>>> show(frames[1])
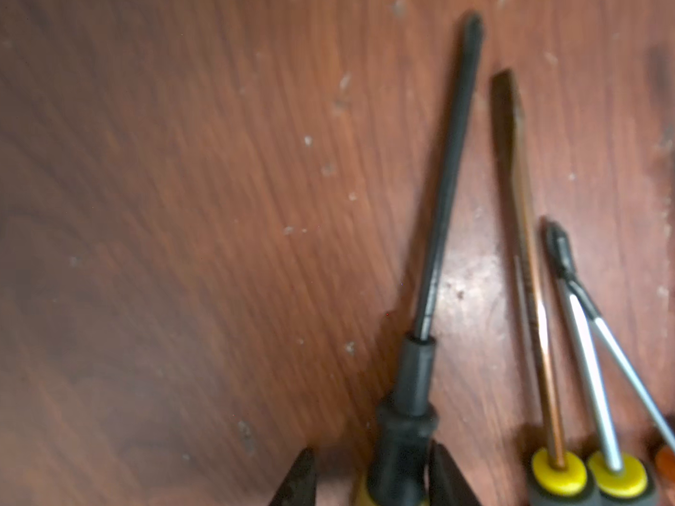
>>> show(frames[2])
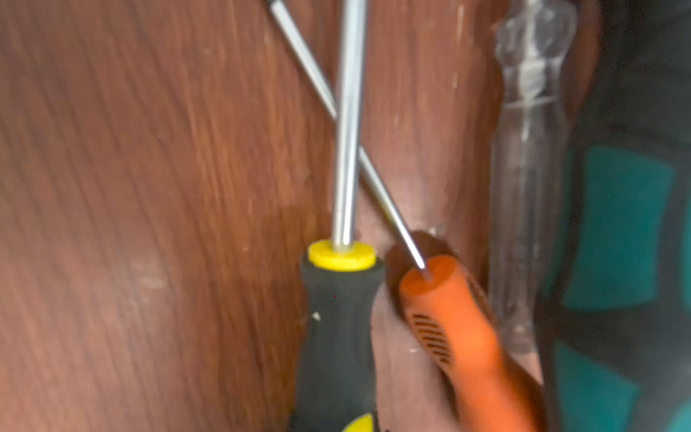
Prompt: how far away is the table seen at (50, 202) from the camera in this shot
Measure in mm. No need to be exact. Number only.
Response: 67

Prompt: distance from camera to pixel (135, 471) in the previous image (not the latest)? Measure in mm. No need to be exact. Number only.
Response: 93

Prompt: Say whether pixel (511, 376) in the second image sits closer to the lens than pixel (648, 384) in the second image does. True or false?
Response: False

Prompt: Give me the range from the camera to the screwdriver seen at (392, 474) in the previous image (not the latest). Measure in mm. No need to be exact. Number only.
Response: 77

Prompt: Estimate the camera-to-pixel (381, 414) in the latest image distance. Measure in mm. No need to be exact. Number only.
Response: 97

